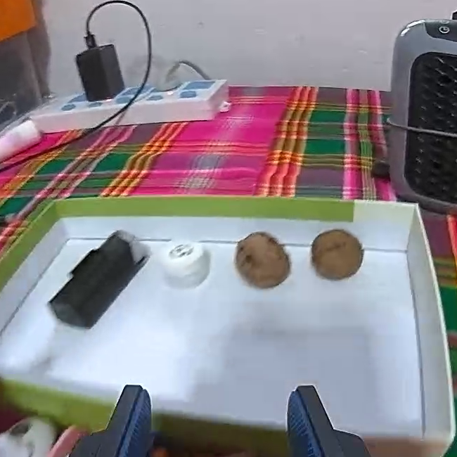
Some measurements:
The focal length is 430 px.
If you widened the canvas to add room next to the black block near (98,278) on the side away from the white cap near (187,264), which edge would you extend, left or right? -> left
If this photo were rotated 90 degrees counterclockwise, would the white cap near (187,264) end up below or above the black block near (98,278)? -> above
